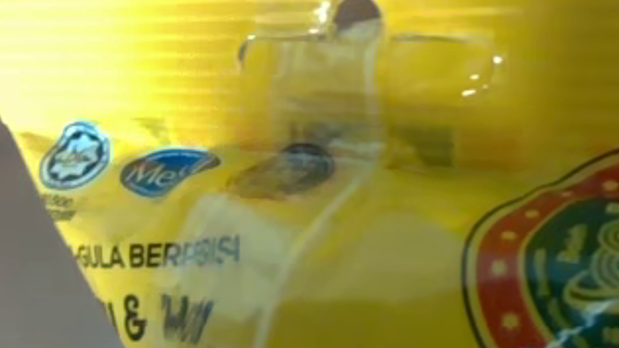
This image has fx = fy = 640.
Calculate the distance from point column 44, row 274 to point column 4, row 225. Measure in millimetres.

20

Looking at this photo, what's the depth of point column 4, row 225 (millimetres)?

227

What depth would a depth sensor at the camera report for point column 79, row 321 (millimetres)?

224

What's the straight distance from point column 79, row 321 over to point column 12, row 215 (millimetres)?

40

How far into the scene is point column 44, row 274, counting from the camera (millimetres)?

225

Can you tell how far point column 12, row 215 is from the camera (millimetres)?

226

